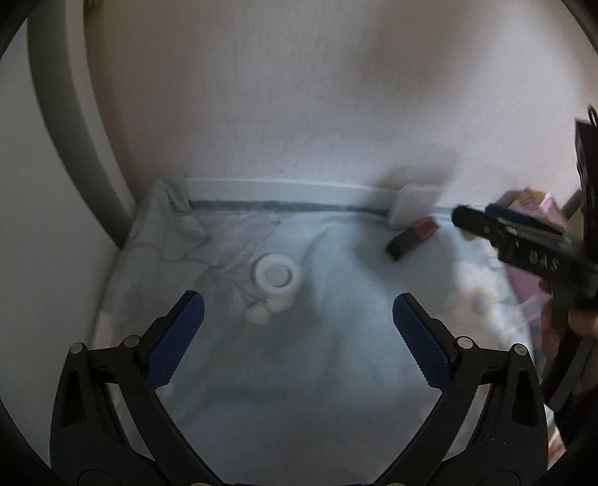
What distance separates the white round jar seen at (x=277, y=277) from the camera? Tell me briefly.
Approximately 0.247 metres.
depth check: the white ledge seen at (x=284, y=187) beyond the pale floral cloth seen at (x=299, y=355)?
Yes
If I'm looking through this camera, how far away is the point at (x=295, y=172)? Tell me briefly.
Roughly 0.233 metres.
